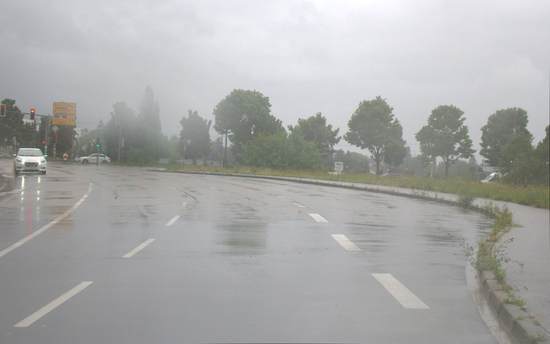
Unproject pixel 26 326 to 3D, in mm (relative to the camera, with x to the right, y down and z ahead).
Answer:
(-2133, 1357, 8499)

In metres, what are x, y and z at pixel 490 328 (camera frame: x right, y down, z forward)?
(1.97, 1.43, 8.88)

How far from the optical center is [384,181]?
5297cm

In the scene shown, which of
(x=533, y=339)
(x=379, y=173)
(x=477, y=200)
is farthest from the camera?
(x=379, y=173)

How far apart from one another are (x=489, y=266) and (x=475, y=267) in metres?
0.18

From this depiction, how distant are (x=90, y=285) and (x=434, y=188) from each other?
36.1 metres

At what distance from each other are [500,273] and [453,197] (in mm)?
26495

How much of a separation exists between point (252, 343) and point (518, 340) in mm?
2271

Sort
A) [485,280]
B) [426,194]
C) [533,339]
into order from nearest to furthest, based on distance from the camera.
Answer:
[533,339]
[485,280]
[426,194]

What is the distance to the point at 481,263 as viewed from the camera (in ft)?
40.5

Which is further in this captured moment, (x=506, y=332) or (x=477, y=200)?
(x=477, y=200)

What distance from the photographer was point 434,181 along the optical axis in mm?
45782

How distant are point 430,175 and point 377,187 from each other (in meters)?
4.99

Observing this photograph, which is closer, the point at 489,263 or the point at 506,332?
the point at 506,332

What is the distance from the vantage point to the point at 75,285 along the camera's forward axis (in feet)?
36.6

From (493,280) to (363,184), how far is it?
3850cm

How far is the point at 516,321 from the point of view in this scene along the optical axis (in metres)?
8.39

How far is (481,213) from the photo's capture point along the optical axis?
3380 cm

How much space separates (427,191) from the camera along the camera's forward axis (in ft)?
136

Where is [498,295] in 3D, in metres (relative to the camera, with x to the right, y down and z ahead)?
(2.36, 1.32, 10.29)

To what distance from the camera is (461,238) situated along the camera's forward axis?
12596mm

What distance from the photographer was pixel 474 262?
1238 centimetres
